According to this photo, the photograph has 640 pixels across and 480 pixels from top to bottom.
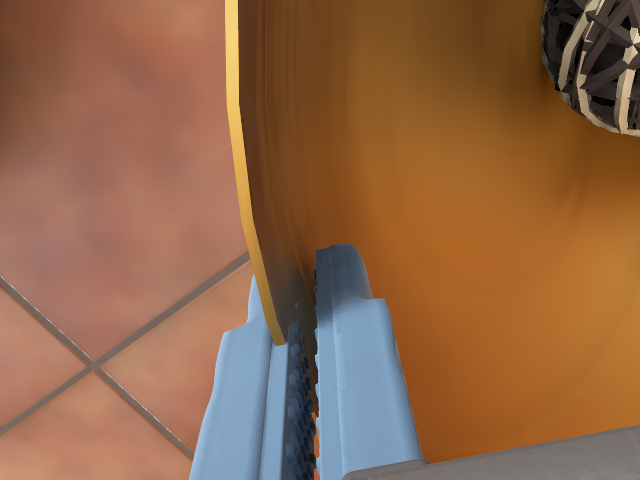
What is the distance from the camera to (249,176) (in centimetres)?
10.4

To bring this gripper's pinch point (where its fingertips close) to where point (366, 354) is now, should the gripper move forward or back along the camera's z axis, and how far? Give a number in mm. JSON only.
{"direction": "back", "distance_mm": 48}

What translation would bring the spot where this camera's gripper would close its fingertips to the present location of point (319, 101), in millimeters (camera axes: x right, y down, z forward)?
(1, -46, 0)

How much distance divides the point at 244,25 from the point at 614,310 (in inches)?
9.43

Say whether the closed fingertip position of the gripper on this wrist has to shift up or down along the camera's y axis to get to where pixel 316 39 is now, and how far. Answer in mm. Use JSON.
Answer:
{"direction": "up", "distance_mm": 61}

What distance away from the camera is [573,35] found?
0.197 m

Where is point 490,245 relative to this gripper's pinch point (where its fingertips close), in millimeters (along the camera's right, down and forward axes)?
(67, -9, 79)

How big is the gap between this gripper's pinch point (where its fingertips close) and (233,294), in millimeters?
336

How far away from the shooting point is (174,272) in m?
0.474

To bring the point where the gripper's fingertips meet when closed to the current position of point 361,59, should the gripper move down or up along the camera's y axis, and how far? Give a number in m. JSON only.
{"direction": "up", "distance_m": 0.062}

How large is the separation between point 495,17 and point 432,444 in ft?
0.482

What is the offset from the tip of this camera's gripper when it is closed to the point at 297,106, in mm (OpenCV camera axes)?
(-4, -43, -9)

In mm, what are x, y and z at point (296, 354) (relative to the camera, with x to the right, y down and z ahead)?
(-4, 22, 115)

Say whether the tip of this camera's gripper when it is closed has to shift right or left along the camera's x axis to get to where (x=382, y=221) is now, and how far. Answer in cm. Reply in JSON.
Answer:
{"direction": "right", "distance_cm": 2.1}

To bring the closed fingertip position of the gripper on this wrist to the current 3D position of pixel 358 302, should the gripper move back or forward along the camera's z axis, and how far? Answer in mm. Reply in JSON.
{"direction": "back", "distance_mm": 33}

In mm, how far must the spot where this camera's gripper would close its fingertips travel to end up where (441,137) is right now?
80

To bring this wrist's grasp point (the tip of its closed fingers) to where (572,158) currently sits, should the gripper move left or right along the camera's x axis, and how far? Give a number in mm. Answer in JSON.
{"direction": "right", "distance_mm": 112}

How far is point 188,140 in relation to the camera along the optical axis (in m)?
0.429

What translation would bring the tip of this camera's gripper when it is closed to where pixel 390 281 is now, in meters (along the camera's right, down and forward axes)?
(0.023, 0.001, 0.034)

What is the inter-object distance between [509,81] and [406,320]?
0.101 metres
